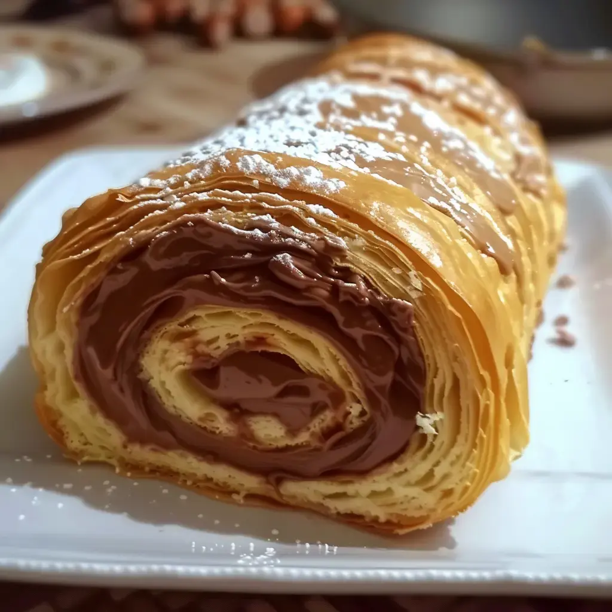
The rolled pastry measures 9.8 cm across.
